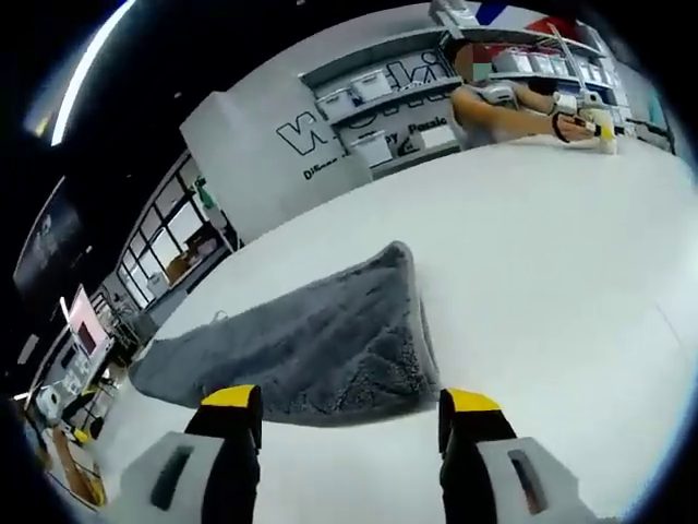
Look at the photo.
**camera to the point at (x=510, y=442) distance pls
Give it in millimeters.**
47 millimeters

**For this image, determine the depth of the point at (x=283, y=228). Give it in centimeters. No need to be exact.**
88 centimeters

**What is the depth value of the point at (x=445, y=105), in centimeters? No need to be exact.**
209 centimeters

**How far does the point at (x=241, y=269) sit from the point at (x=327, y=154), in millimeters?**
2330 millimeters

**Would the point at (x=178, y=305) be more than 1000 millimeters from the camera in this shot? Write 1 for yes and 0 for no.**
1

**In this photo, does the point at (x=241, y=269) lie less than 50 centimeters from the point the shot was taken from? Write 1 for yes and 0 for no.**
0

